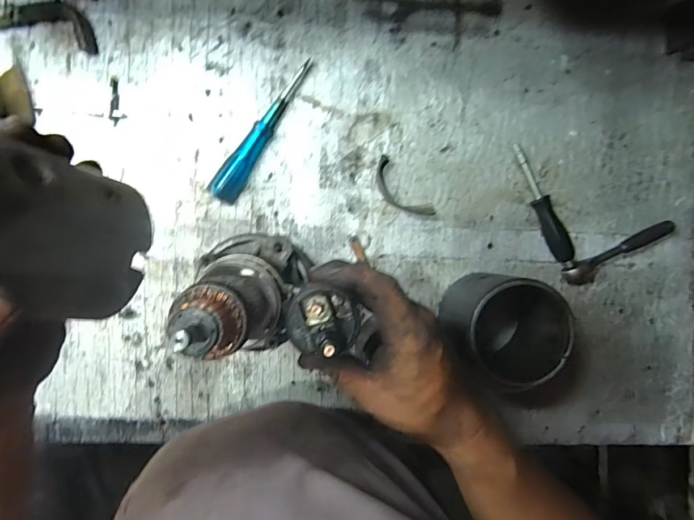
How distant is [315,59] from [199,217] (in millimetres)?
238

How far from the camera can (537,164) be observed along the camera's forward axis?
51.3 centimetres

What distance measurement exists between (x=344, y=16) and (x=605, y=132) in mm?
355

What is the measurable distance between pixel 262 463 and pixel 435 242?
0.321 meters

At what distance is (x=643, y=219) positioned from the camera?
1.706ft

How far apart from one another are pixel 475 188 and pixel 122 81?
1.466ft

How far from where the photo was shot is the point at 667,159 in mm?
516

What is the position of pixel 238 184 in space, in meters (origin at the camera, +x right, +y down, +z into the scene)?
(-0.129, -0.090, 0.490)

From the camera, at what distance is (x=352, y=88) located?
50.1cm

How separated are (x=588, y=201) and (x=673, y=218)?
106mm

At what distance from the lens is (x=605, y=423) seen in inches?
21.24

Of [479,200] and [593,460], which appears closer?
[479,200]

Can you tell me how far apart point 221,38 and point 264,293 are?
0.357 metres

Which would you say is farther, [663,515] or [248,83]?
[663,515]

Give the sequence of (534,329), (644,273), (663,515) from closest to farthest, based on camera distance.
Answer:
(534,329)
(644,273)
(663,515)

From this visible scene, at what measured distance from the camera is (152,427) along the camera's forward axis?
50.3cm

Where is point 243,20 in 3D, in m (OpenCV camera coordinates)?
(-0.125, -0.289, 0.494)

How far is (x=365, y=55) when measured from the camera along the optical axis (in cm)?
50.1

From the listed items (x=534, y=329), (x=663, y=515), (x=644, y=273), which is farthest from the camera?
(x=663, y=515)

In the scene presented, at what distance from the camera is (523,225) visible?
0.516 m

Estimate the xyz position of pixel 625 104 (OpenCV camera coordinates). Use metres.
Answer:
(0.350, -0.196, 0.516)

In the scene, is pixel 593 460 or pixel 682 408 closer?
pixel 682 408

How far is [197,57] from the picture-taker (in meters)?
0.494
